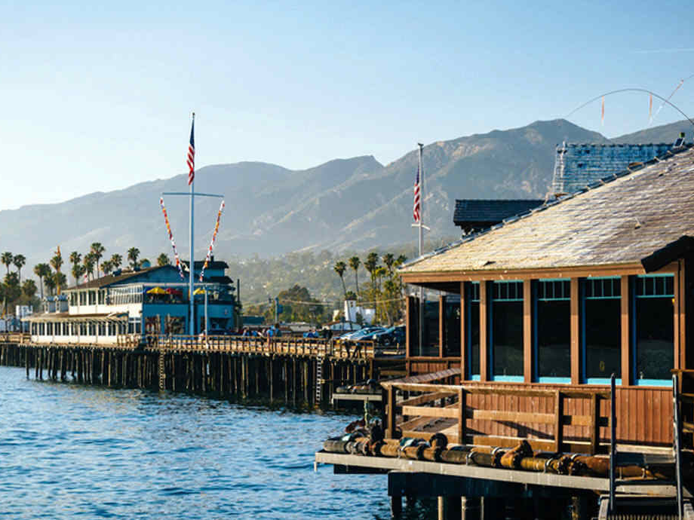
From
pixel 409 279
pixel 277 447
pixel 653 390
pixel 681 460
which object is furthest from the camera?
pixel 277 447

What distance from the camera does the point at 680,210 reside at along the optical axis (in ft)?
58.7

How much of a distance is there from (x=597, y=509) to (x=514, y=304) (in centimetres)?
432

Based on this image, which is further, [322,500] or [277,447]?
[277,447]

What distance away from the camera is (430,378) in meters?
20.6

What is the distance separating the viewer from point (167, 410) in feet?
204

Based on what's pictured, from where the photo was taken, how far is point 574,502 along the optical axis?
49.2ft

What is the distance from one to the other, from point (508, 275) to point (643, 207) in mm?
3356

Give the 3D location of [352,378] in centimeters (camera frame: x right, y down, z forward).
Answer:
(35, 716, 5911)

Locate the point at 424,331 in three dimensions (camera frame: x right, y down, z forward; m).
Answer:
(3.28, 3.03, 41.53)

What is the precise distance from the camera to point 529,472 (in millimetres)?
14420

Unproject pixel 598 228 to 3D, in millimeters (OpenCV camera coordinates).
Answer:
(4747, -591, 18370)

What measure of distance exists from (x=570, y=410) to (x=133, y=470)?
2369 cm

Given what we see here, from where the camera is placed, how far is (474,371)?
63.9 feet

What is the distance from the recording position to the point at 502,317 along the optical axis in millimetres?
18778

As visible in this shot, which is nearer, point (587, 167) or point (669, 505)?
point (669, 505)

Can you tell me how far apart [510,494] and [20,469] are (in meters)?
27.8

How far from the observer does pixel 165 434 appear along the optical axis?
48.6 meters

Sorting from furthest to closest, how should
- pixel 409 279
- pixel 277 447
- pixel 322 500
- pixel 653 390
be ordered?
pixel 277 447
pixel 322 500
pixel 409 279
pixel 653 390

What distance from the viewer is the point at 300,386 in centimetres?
6558

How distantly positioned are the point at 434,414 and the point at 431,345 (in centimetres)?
2660

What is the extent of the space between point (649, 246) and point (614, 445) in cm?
448

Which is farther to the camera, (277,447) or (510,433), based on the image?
(277,447)
